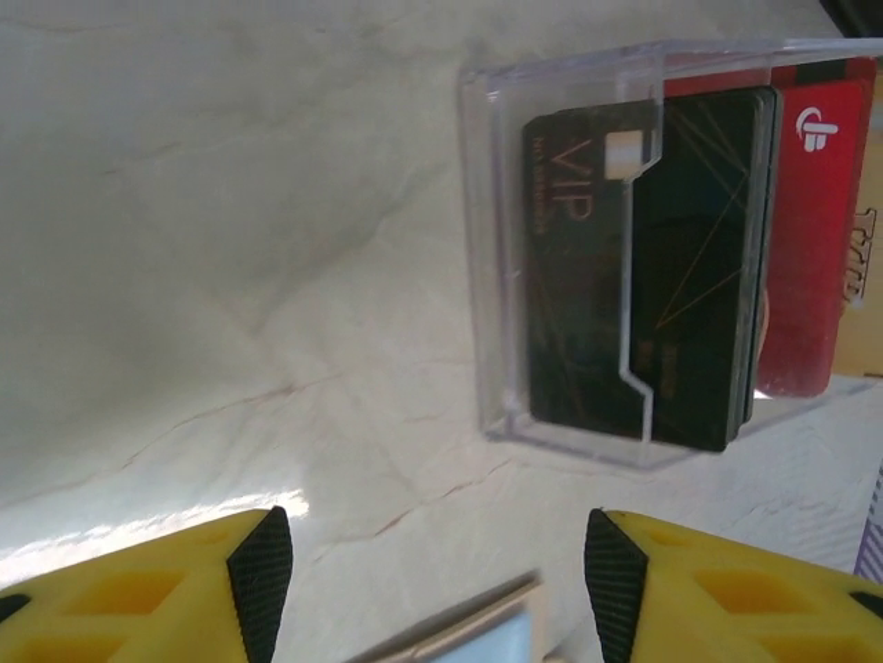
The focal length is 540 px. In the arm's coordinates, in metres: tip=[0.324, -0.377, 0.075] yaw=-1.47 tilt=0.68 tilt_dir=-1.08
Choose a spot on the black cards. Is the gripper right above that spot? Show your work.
Black cards: at (649, 264)
Going straight down, the gripper lands at: (308, 438)
Gap right in the picture ≈ 0.073 m
Gap up in the picture ≈ 0.042 m
Picture right, in the arm's axes = (cos(yaw), sin(yaw)) = (cos(-1.47), sin(-1.47)) = (0.101, -0.995)
Picture up, in the arm's axes = (-sin(yaw), cos(yaw)) = (0.995, 0.101)
Move = gap right * picture right + gap up * picture up = 0.073 * (0.101, -0.995) + 0.042 * (0.995, 0.101) = (0.049, -0.068) m
Goal = tip + move = (0.324, -0.377) + (0.049, -0.068) = (0.373, -0.445) m
Length of the move = sqrt(0.049^2 + (-0.068)^2) = 0.084 m
Lined up (within 0.02 m)? 0.084 >= 0.02, so no
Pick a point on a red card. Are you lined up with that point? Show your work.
Red card: at (821, 235)
Going straight down, the gripper lands at: (308, 438)
Gap right in the picture ≈ 0.119 m
Gap up in the picture ≈ 0.048 m
Picture right, in the arm's axes = (cos(yaw), sin(yaw)) = (cos(-1.47), sin(-1.47)) = (0.101, -0.995)
Picture up, in the arm's axes = (-sin(yaw), cos(yaw)) = (0.995, 0.101)
Move = gap right * picture right + gap up * picture up = 0.119 * (0.101, -0.995) + 0.048 * (0.995, 0.101) = (0.060, -0.114) m
Goal = tip + move = (0.324, -0.377) + (0.060, -0.114) = (0.384, -0.491) m
Length of the move = sqrt(0.060^2 + (-0.114)^2) = 0.129 m
Lined up (within 0.02 m)? 0.129 >= 0.02, so no
